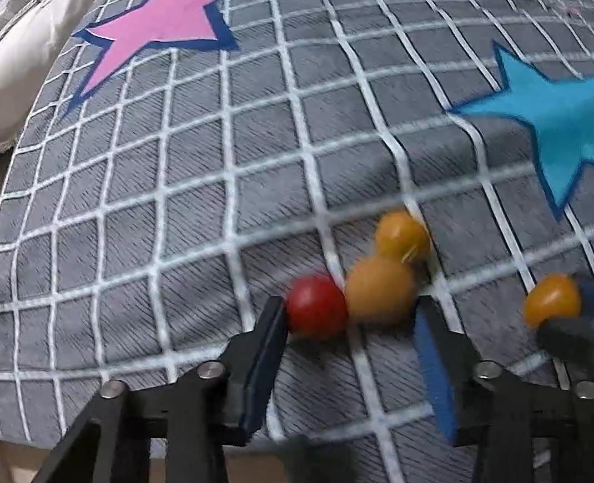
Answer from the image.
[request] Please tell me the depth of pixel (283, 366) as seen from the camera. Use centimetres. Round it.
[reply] ~13 cm.
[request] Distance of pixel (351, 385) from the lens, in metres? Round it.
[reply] ~0.12 m.
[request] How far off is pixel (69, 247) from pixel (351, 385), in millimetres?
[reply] ~166 mm.
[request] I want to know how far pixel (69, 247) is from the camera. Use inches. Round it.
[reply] ~7 in.
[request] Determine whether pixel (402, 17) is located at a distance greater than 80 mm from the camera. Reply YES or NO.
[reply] YES.
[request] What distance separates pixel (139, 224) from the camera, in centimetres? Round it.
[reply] ~16 cm.
